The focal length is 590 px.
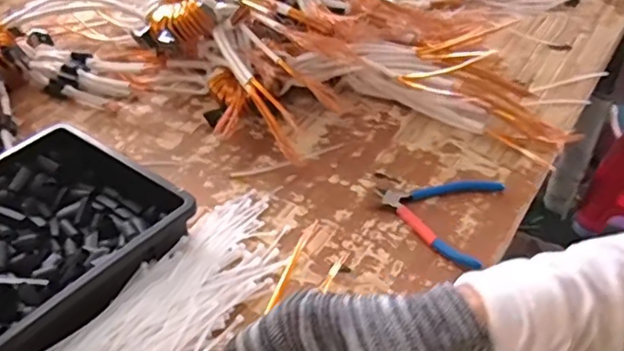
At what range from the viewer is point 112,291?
1.831 ft

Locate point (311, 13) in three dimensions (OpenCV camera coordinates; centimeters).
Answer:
(-0.2, -20.7, 77.5)

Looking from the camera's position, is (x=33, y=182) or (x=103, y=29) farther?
(x=103, y=29)

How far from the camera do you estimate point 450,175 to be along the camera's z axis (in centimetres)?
71.2

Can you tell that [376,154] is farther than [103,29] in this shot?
No

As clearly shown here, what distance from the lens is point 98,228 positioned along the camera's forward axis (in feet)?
2.07

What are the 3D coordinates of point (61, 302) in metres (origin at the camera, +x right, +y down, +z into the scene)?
(-0.229, 0.116, 0.522)

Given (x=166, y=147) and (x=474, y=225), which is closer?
(x=474, y=225)

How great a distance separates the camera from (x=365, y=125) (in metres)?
0.81

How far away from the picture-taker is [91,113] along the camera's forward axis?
2.722ft

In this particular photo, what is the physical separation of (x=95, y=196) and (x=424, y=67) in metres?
0.45

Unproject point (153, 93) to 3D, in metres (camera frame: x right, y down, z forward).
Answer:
(-0.237, -0.121, 0.876)

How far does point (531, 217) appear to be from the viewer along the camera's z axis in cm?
166.2

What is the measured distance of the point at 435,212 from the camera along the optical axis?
667 mm

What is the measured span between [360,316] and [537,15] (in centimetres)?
89.0

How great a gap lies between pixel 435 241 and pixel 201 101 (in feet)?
1.35

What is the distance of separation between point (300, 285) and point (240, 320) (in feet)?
0.24

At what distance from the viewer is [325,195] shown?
0.70m

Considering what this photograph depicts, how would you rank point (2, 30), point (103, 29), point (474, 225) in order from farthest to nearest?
1. point (103, 29)
2. point (2, 30)
3. point (474, 225)

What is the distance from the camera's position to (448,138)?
0.78 m

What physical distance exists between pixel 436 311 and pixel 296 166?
0.45 metres

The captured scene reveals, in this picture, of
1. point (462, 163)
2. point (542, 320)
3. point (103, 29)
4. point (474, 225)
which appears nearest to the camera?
point (542, 320)

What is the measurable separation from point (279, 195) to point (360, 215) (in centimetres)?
10.1
